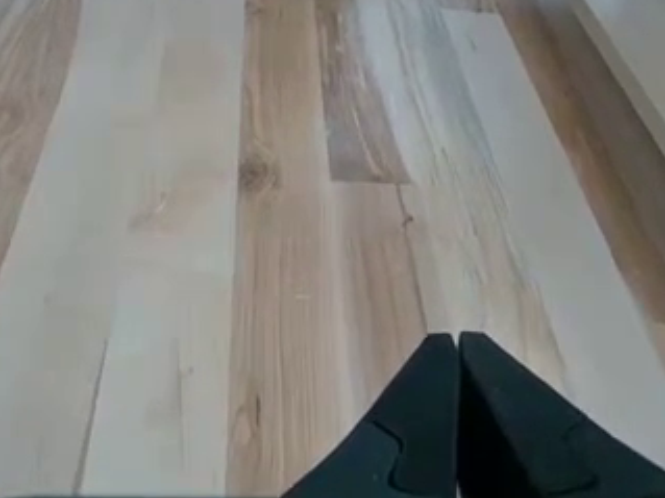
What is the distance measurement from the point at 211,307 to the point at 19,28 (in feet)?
0.72

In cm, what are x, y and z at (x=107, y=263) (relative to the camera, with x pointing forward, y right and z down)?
(27.6, -8.9, 0.6)

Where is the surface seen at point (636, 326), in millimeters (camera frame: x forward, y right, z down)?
(284, 132, 33)

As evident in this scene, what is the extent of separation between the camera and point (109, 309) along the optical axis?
0.26 metres

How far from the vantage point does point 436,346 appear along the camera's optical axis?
9.8 centimetres

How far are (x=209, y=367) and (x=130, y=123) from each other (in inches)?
5.77

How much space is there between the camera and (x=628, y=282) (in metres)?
0.30

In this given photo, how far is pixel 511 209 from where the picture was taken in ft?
1.07

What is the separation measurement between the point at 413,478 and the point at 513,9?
0.47 m

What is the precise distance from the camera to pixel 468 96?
0.39 meters

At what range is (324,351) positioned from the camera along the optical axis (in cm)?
25.9

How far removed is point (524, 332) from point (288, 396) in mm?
102

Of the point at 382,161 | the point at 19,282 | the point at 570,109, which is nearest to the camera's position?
the point at 19,282

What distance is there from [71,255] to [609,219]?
9.78 inches

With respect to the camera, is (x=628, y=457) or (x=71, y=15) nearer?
(x=628, y=457)

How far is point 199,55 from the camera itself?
0.39 m

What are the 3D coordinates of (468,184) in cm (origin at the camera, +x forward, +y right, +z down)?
(33.7, 6.8, -3.2)

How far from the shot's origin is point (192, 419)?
9.20 inches

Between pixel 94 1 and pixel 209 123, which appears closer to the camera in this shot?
pixel 209 123

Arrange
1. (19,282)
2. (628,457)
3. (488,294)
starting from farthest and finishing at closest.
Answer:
(488,294) > (19,282) > (628,457)

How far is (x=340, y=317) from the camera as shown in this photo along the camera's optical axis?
10.67 inches

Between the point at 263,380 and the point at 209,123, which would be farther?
the point at 209,123

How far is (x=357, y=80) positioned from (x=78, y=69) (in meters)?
0.15
